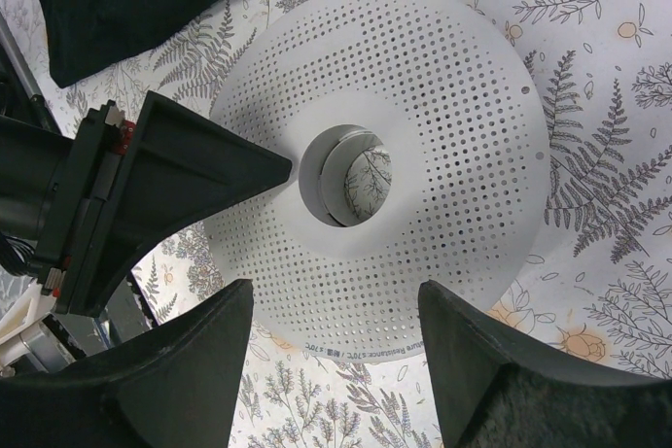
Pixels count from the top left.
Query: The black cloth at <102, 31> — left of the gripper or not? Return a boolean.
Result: true
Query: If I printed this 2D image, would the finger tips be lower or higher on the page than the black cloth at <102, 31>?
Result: lower
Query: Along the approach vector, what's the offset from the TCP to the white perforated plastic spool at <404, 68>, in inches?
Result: 4.6
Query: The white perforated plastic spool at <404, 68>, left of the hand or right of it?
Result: right
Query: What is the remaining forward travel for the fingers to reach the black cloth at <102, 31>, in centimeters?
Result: 29.8
